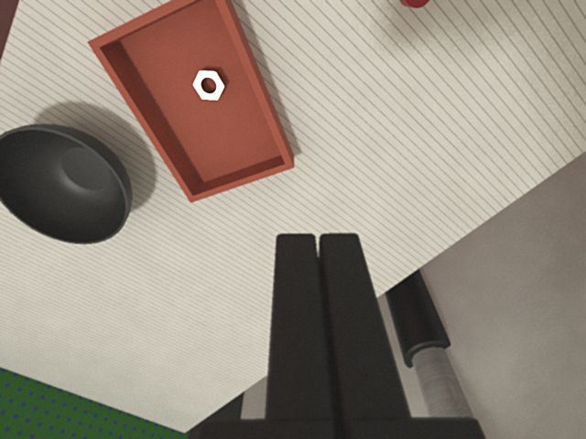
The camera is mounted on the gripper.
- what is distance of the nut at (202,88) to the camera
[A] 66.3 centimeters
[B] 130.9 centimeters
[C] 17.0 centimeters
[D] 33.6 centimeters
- D
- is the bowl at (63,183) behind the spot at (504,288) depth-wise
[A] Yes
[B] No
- B
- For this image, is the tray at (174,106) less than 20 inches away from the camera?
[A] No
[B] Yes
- B
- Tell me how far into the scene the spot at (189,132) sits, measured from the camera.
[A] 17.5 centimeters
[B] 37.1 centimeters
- B
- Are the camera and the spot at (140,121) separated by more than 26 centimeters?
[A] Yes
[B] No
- A
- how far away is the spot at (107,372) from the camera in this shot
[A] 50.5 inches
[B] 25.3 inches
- B
